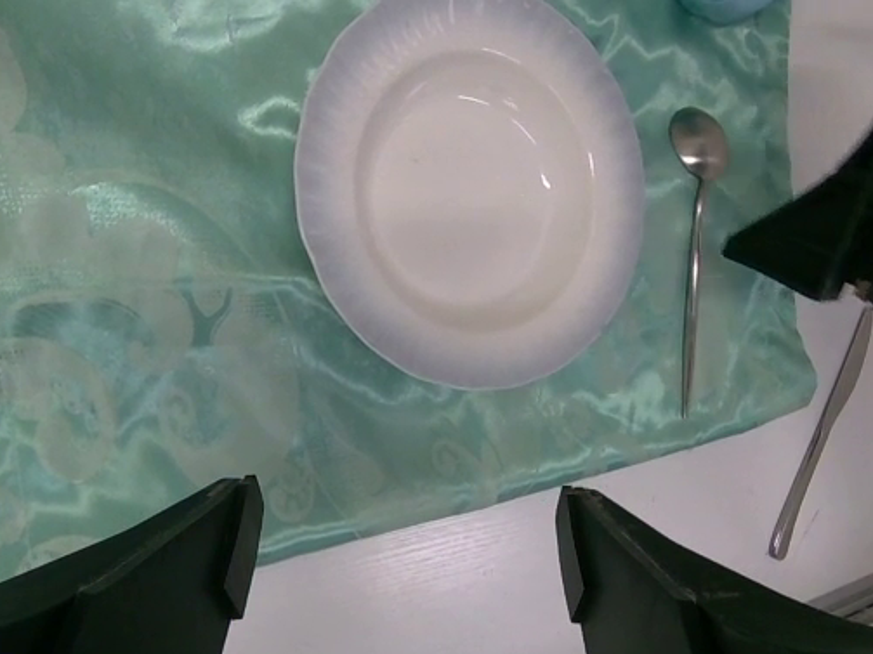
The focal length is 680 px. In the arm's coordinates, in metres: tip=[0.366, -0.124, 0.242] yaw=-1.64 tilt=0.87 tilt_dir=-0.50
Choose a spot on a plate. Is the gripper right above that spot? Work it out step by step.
Plate: pixel (469, 169)
Spot straight below the gripper: (229, 410)
Gap right in the image ≈ 0.133 m
Gap up in the image ≈ 0.133 m
Image right, in the arm's axes = (cos(yaw), sin(yaw)) = (cos(-1.64), sin(-1.64)) = (-0.069, -0.998)
Image up, in the arm's axes = (-sin(yaw), cos(yaw)) = (0.998, -0.069)
Move = gap right × image right + gap up × image up = 0.133 × (-0.069, -0.998) + 0.133 × (0.998, -0.069) = (0.124, -0.142) m
Goal = tip + move = (0.366, -0.124) + (0.124, -0.142) = (0.490, -0.266) m
Length of the move = √(0.124² + (-0.142)²) = 0.189 m
Lined up (within 0.02 m)? 0.189 ≥ 0.02, so no
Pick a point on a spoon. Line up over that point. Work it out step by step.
Spoon: pixel (700, 143)
Spot straight below the gripper: (229, 410)
Gap right in the image ≈ 0.308 m
Gap up in the image ≈ 0.169 m
Image right, in the arm's axes = (cos(yaw), sin(yaw)) = (cos(-1.64), sin(-1.64)) = (-0.069, -0.998)
Image up, in the arm's axes = (-sin(yaw), cos(yaw)) = (0.998, -0.069)
Move = gap right × image right + gap up × image up = 0.308 × (-0.069, -0.998) + 0.169 × (0.998, -0.069) = (0.147, -0.319) m
Goal = tip + move = (0.366, -0.124) + (0.147, -0.319) = (0.513, -0.443) m
Length of the move = √(0.147² + (-0.319)²) = 0.351 m
Lined up to begin with (within 0.02 m)? 0.351 ≥ 0.02, so no
